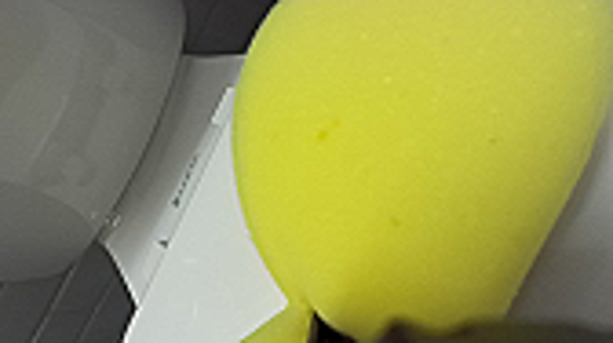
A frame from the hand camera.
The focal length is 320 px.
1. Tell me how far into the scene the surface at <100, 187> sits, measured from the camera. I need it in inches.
11.6 in.
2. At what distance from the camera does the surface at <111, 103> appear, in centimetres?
28.2 cm.
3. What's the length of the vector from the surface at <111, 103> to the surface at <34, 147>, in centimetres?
6.8 cm.
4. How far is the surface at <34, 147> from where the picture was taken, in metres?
0.256 m.
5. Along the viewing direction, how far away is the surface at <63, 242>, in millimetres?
300 mm.
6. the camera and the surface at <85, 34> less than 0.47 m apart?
Yes.
